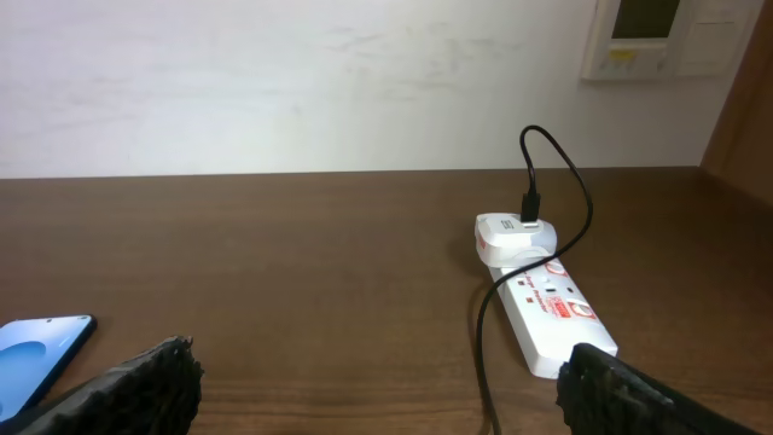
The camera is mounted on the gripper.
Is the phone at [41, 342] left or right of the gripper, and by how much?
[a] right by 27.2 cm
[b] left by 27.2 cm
b
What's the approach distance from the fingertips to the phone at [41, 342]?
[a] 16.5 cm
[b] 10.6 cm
a
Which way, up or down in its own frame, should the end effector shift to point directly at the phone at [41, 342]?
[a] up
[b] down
b
